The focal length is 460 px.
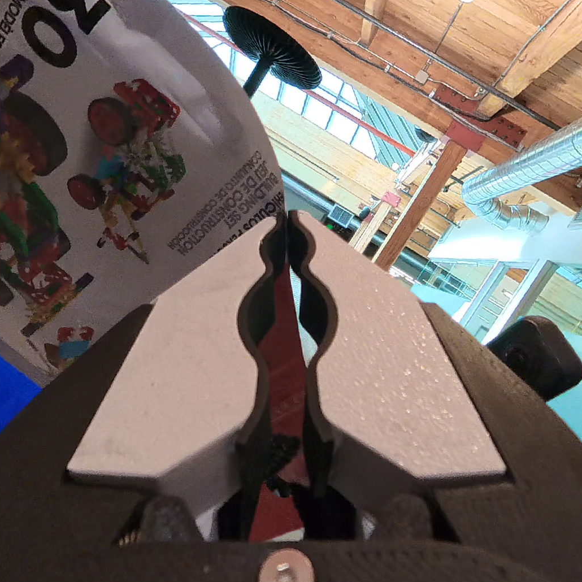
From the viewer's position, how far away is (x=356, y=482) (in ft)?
0.23

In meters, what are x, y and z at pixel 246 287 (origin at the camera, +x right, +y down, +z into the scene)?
(-0.010, -0.001, 0.099)

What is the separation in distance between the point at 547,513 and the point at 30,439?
0.07 m

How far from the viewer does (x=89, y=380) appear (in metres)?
0.08

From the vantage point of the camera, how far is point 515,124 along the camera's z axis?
404.9 centimetres

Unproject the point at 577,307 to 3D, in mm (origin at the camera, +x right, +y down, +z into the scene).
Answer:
(2264, 106, 3628)

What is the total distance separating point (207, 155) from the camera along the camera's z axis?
141 millimetres

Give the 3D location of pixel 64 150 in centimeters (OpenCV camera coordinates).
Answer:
(-7.7, -4.9, 15.1)

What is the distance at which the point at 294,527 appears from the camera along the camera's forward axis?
0.21 meters

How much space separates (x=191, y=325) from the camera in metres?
0.09

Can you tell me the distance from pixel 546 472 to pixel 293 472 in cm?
13.6

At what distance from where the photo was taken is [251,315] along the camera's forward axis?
100 mm

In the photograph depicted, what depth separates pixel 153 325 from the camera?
0.295 feet

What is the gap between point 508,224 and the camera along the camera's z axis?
15.731ft
